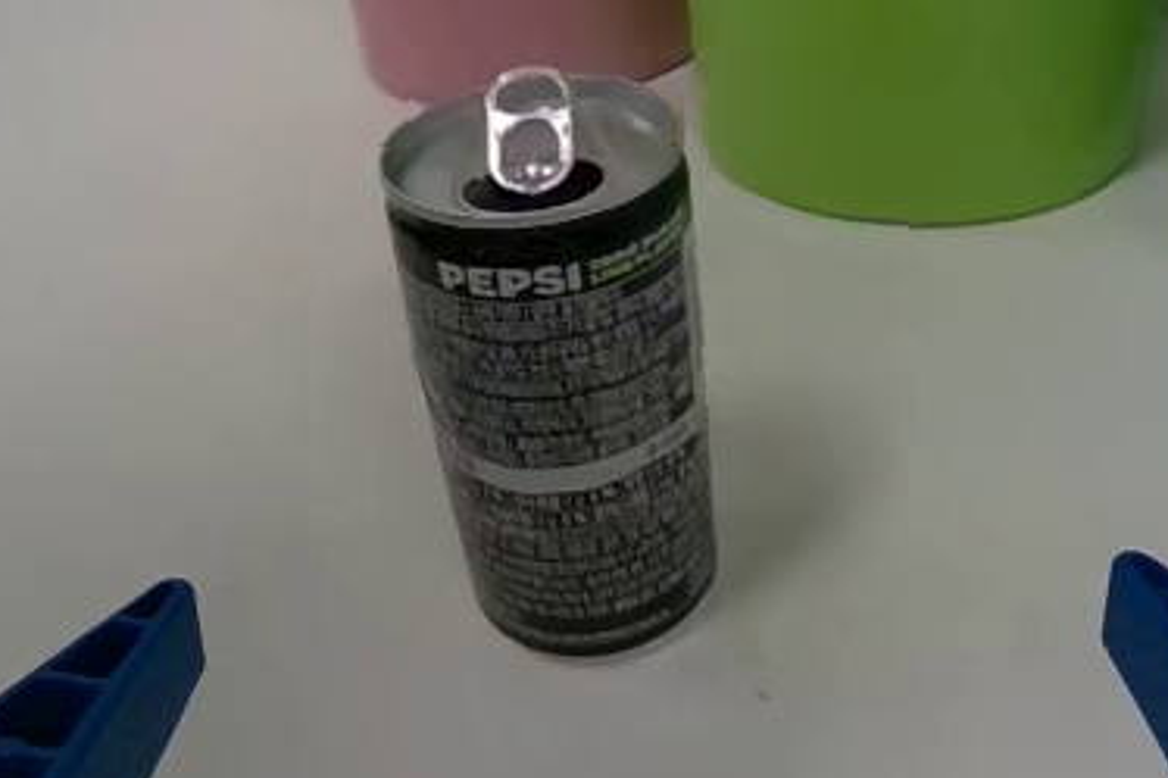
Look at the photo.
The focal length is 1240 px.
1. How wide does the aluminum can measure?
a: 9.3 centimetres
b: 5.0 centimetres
b
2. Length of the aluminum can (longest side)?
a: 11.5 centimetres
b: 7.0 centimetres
a
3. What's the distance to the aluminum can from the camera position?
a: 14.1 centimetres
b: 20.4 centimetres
b
